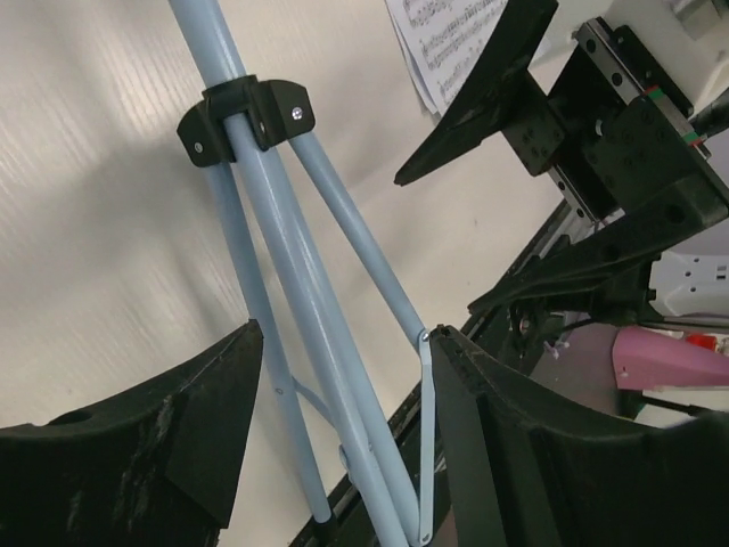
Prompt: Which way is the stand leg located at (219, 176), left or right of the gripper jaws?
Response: left

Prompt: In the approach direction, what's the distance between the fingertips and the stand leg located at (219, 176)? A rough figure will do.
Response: 9 cm

